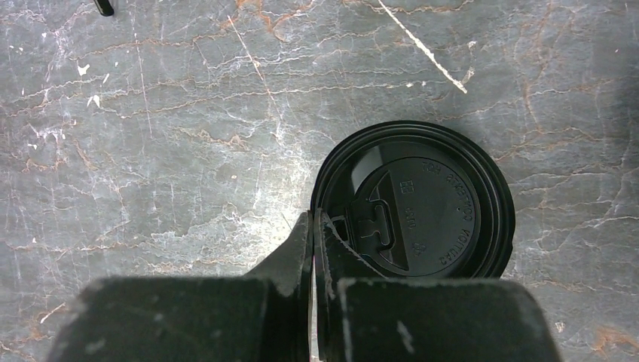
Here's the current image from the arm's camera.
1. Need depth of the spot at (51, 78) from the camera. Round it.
It's 24 centimetres away.
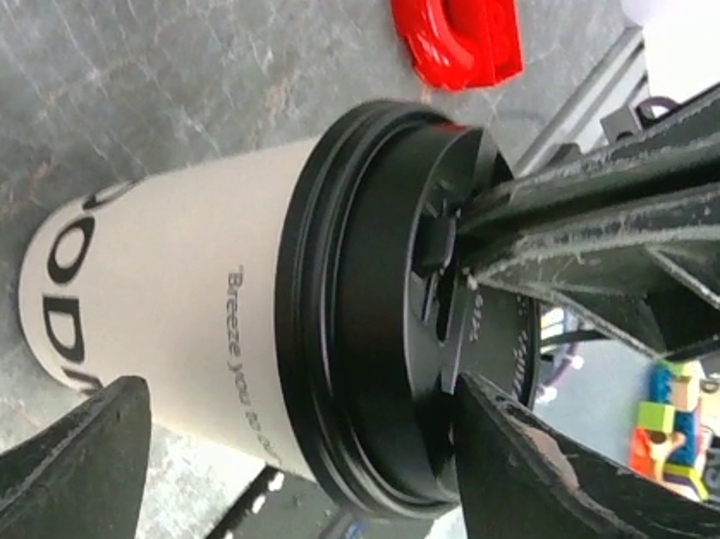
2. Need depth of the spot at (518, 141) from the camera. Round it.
It's 47 centimetres away.
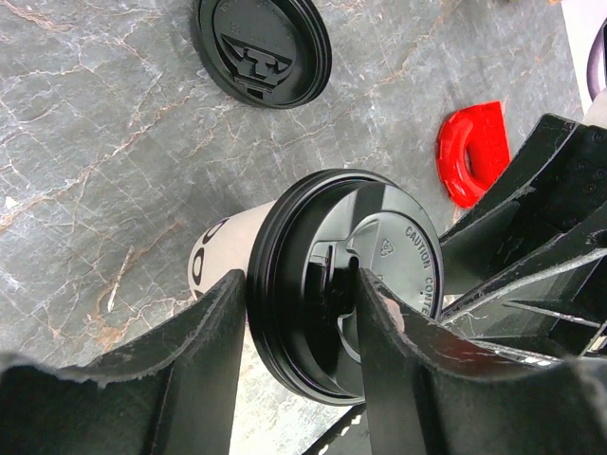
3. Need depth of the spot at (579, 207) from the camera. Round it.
It's 19 centimetres away.
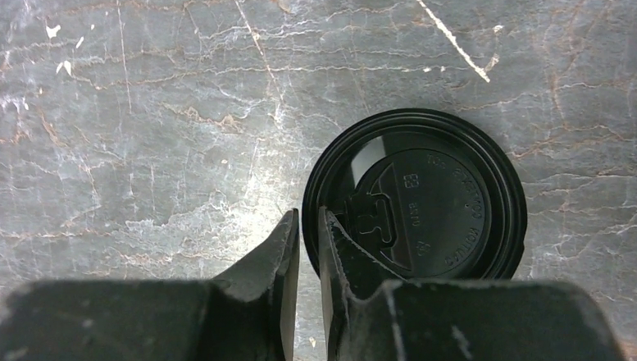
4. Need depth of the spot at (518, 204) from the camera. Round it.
It's 15 centimetres away.
